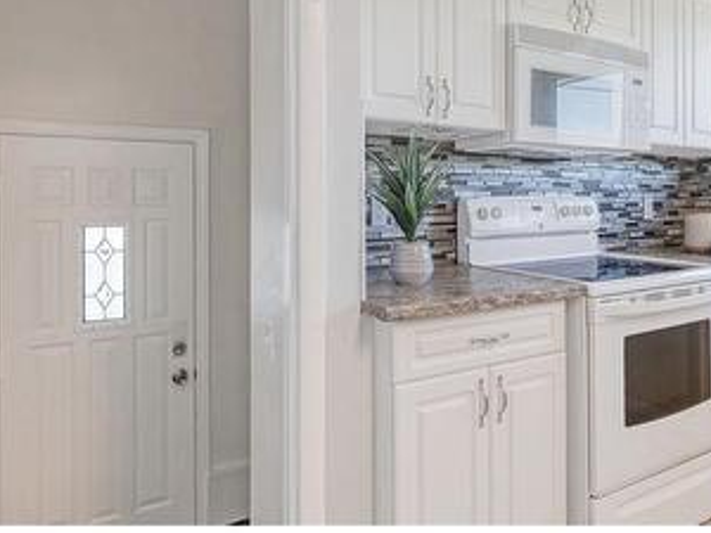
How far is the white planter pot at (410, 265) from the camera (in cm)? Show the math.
Endpoints: (415, 239), (415, 286)
Real span ≈ 15.2 cm
Apparent span = 286 − 239 = 47 px
Focal length ≈ 530 px
Depth = focal length × real span / apparent span = 530 × 15.2 / 47 = 171.4 cm
